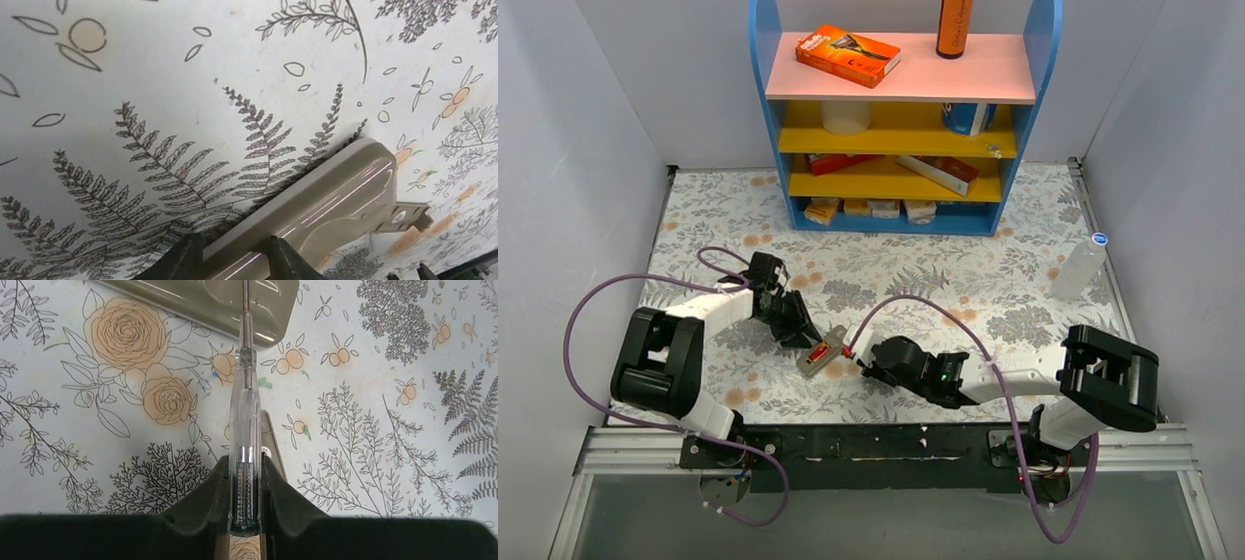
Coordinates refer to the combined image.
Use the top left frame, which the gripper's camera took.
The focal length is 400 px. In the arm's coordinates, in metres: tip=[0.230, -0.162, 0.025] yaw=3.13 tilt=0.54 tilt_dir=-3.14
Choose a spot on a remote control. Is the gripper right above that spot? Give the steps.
Remote control: at (329, 198)
Going straight down, the gripper lands at: (235, 245)
Offset right in the picture ~ 0.037 m
Offset up in the picture ~ 0.011 m
Picture right, in the arm's axes = (cos(yaw), sin(yaw)) = (cos(3.13), sin(3.13)) = (-1.000, 0.012)
Picture up, in the arm's axes = (-sin(yaw), cos(yaw)) = (-0.012, -1.000)
Move = offset right * picture right + offset up * picture up = 0.037 * (-1.000, 0.012) + 0.011 * (-0.012, -1.000) = (-0.037, -0.011) m
Target = tip + move = (0.230, -0.162) + (-0.037, -0.011) = (0.193, -0.173) m
Length of the move = sqrt((-0.037)**2 + (-0.011)**2) = 0.039 m
Lined up (within 0.02 m)? 0.039 >= 0.02, so no
